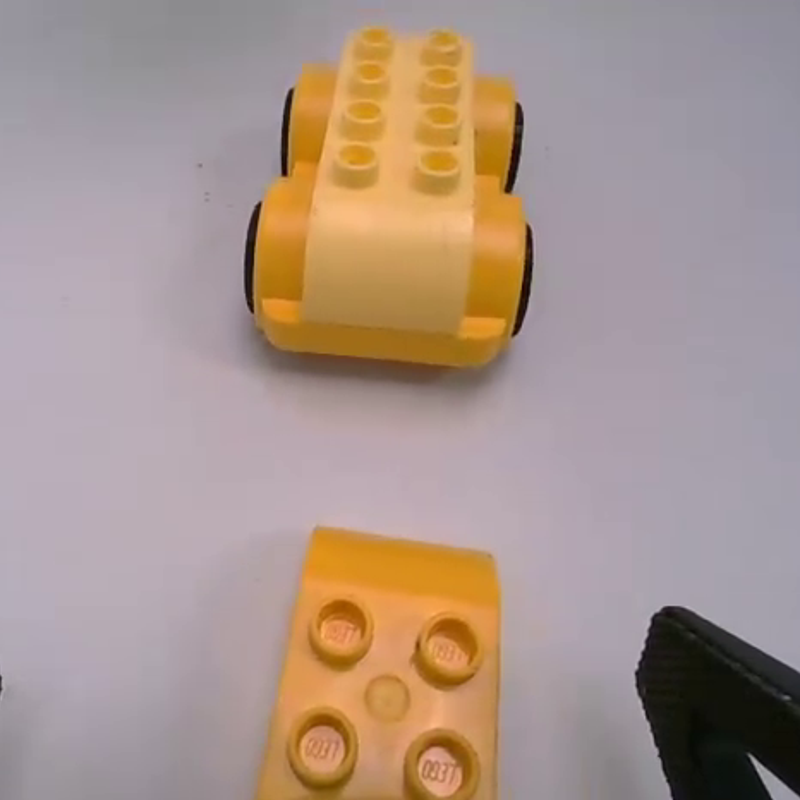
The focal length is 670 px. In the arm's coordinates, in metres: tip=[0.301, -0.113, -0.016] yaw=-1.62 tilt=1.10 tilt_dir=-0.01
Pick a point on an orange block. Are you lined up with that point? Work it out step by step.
Orange block: pixel (388, 697)
Going straight down, the gripper lands at: (322, 657)
Gap right in the picture ≈ 0.009 m
Gap up in the picture ≈ -0.006 m
Picture right, in the arm's axes = (cos(yaw), sin(yaw)) = (cos(-1.62), sin(-1.62)) = (-0.049, -0.999)
Picture up, in the arm's axes = (-sin(yaw), cos(yaw)) = (0.999, -0.049)
Move = gap right × picture right + gap up × picture up = 0.009 × (-0.049, -0.999) + (-0.006) × (0.999, -0.049) = (-0.006, -0.009) m
New position = tip + move = (0.301, -0.113) + (-0.006, -0.009) = (0.295, -0.122) m
Length of the move = √((-0.006)² + (-0.009)²) = 0.011 m
Lined up (within 0.02 m)? 0.011 < 0.02, so yes
